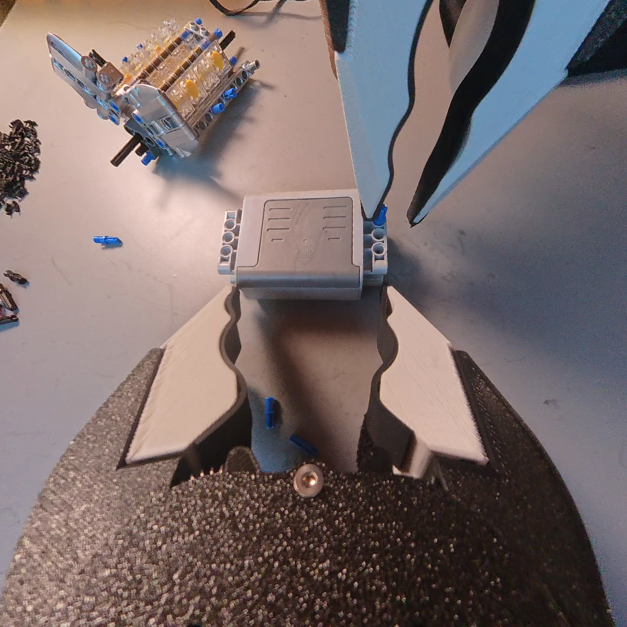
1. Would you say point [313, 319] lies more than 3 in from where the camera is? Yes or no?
yes
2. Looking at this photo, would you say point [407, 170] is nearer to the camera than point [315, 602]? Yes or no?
no
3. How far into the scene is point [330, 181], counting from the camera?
Close to 7.0 in.
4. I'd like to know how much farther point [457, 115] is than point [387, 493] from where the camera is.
Approximately 1.7 in.
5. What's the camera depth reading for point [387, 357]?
Roughly 4.1 in from the viewpoint.
